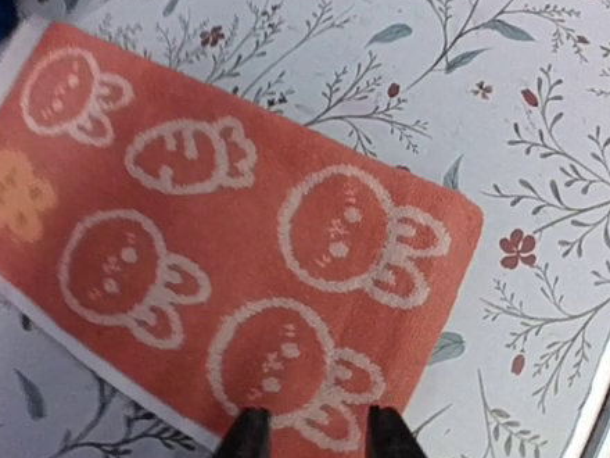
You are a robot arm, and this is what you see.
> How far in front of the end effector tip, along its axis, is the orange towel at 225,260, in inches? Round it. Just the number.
4
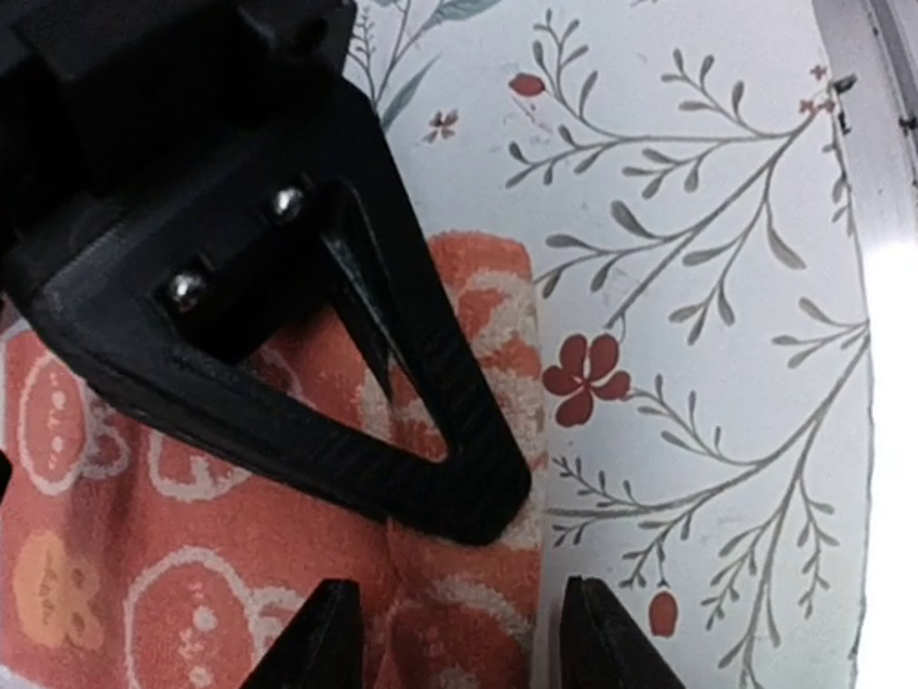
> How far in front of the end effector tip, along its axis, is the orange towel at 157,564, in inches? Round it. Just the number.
1
